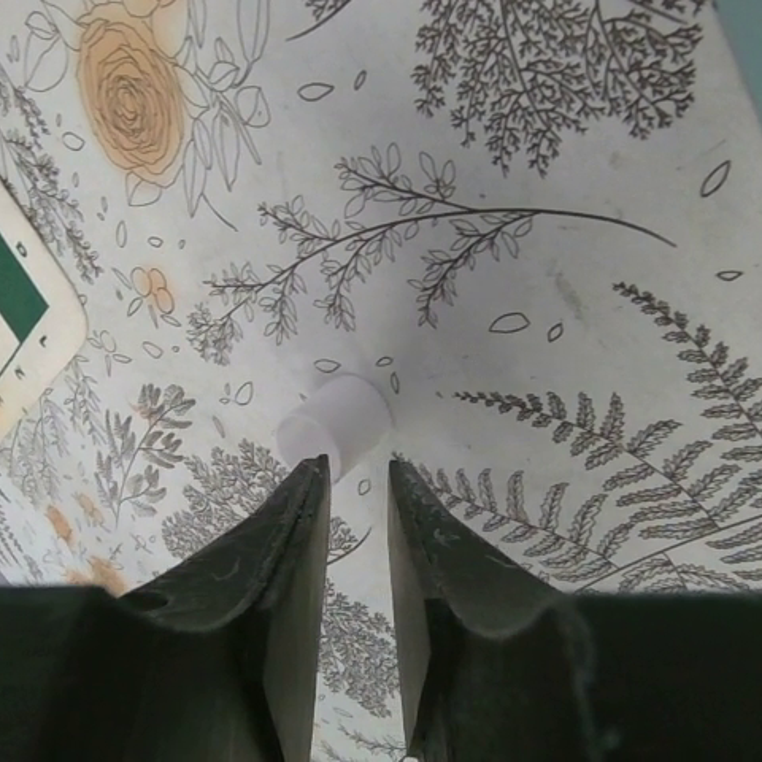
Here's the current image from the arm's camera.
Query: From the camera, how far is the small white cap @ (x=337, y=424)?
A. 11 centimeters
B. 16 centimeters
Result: B. 16 centimeters
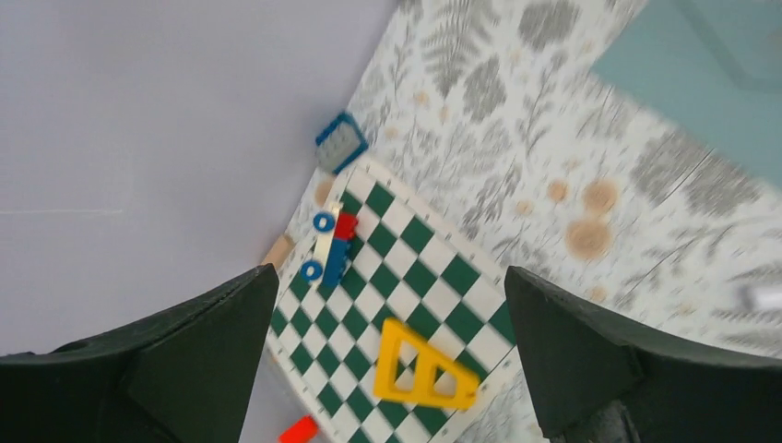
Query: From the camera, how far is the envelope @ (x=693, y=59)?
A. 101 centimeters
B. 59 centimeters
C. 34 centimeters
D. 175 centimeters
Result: C. 34 centimeters
